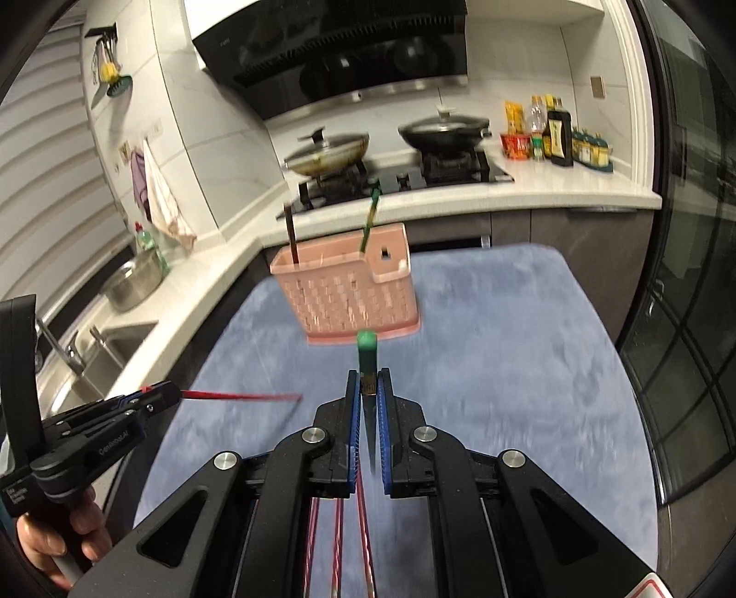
1. The stove or the perforated pink plastic basket: which one is farther away from the camera?
stove
2. How broad is the perforated pink plastic basket? (Unit: inches) Just the number.
7
3. What's the spatial distance between the stove at [433, 171] and the perforated pink plastic basket at [338, 291]? (Unit: inches) Just the number.
28
